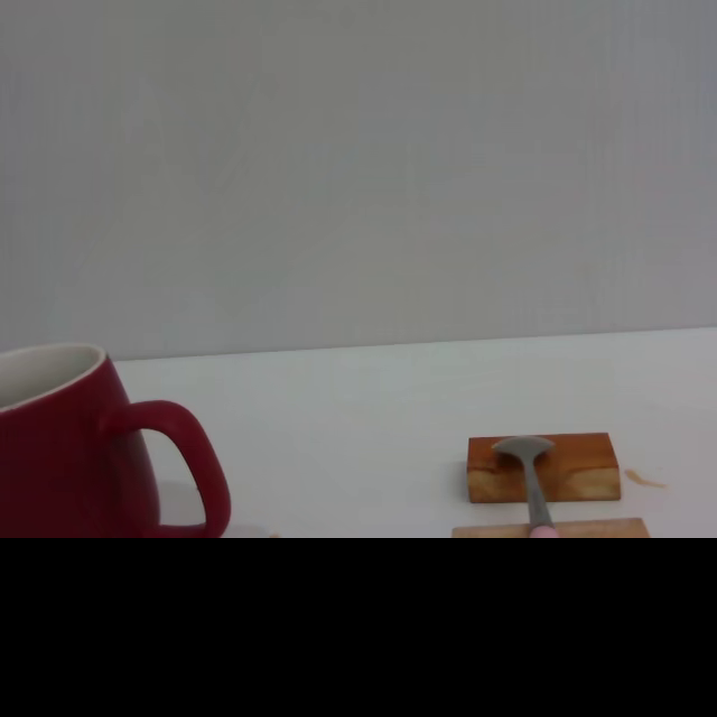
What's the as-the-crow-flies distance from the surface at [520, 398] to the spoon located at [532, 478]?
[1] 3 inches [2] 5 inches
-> [2] 5 inches
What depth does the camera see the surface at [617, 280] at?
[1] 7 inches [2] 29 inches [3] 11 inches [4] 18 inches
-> [4] 18 inches
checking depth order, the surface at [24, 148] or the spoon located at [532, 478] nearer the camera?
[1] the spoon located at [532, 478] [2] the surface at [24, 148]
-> [1] the spoon located at [532, 478]
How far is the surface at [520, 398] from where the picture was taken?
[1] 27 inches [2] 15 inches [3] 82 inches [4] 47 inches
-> [2] 15 inches
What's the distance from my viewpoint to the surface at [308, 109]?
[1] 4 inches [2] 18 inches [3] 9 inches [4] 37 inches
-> [2] 18 inches
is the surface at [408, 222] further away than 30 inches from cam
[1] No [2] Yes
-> [1] No
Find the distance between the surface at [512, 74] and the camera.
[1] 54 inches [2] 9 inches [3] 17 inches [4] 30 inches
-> [3] 17 inches
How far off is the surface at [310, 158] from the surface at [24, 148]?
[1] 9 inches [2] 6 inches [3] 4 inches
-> [1] 9 inches
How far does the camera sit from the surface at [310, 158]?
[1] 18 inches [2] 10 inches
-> [1] 18 inches
